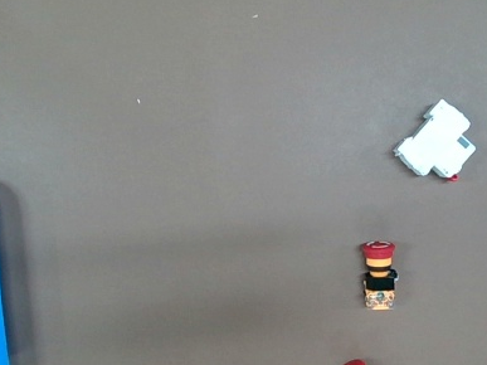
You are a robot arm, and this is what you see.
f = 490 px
From this photo, how wide is the white plastic block?
Answer:
8.1 centimeters
